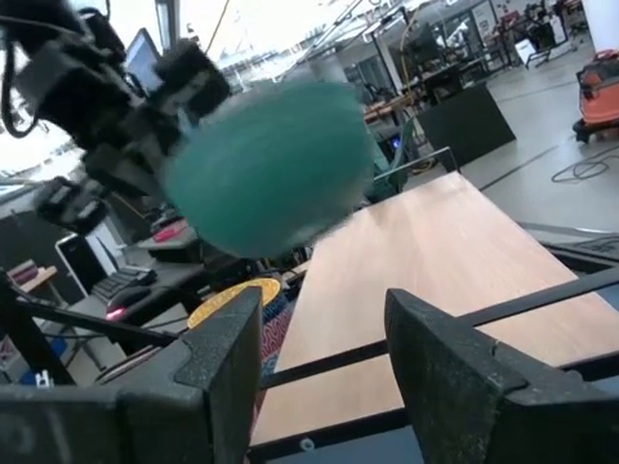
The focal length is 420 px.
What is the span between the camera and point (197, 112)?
35.8 cm

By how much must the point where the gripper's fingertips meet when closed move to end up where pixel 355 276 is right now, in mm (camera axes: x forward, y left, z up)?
(299, -39, -25)

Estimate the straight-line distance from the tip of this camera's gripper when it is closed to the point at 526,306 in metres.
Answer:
0.12

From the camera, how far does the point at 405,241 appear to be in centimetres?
43.4

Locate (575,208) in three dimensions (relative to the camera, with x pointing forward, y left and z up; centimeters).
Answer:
(296.7, -185.6, 16.7)

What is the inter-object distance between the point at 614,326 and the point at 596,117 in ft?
14.42

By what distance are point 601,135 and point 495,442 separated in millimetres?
4811

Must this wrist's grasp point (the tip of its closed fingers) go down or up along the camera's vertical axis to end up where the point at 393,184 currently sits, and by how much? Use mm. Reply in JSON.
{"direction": "up", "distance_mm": 98}

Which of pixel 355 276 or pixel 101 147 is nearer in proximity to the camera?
pixel 101 147

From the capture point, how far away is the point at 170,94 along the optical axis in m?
0.34

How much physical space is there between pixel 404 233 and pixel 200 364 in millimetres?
411

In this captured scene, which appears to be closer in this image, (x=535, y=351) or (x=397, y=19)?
(x=535, y=351)

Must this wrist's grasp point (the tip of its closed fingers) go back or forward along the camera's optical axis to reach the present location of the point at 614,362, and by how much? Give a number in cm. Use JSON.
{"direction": "forward", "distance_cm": 8.1}

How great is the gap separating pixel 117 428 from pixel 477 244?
13.90 inches

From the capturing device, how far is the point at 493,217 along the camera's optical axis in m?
0.39

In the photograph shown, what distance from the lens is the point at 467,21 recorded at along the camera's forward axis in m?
5.33

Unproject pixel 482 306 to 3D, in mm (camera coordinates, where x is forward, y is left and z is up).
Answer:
(268, -110, -47)

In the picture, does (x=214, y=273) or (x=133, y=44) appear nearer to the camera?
(x=214, y=273)

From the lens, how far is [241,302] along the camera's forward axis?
0.09 m

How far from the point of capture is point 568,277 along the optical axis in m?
0.26

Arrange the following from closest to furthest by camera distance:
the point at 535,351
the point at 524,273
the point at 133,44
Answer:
the point at 535,351 < the point at 524,273 < the point at 133,44

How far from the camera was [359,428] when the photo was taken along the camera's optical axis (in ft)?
0.73

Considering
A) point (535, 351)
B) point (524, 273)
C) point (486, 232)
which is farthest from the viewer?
point (486, 232)

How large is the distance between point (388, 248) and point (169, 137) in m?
0.24

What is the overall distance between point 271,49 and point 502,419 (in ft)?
16.85

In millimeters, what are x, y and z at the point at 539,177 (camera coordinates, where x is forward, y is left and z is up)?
(3783, -2049, 489)

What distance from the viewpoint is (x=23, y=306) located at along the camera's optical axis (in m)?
0.73
